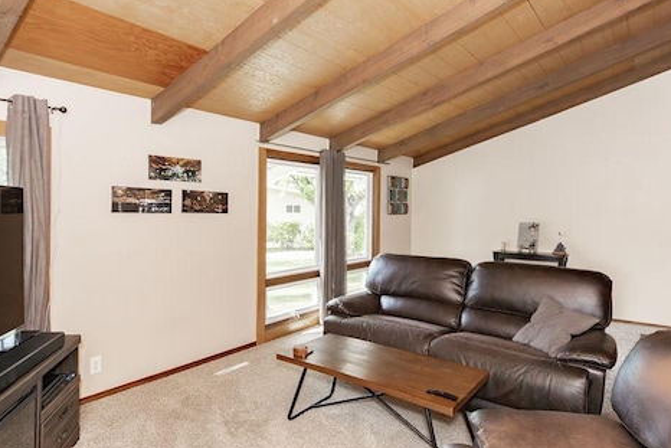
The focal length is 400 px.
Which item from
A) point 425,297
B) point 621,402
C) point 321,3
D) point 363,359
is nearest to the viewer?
point 621,402

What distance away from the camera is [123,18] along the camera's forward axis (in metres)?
2.10

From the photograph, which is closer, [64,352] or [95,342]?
[64,352]

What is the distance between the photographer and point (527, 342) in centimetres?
281

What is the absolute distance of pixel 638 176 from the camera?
4956mm

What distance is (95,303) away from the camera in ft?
9.30

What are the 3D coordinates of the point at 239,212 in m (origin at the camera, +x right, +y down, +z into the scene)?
(-0.94, -0.12, 3.87)

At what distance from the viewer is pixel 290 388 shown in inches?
122

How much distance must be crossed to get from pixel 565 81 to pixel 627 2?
1.33 meters

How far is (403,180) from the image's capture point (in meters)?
6.32

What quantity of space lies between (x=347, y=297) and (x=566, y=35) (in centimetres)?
273

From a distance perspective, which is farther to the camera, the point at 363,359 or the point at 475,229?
the point at 475,229

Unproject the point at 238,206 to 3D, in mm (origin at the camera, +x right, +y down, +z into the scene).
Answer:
(-955, -173, 3854)

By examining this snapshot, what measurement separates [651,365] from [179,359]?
10.4 feet

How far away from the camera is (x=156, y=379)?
3.19m

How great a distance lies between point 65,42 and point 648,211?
595 cm

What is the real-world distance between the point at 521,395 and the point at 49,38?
342 centimetres

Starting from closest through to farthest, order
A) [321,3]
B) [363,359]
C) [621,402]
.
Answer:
[621,402] < [321,3] < [363,359]

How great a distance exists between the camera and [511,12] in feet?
9.30

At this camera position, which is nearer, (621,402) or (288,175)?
(621,402)

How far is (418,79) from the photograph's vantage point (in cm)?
369

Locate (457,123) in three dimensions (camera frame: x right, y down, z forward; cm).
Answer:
(146, -123, 492)

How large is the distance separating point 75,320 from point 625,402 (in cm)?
312
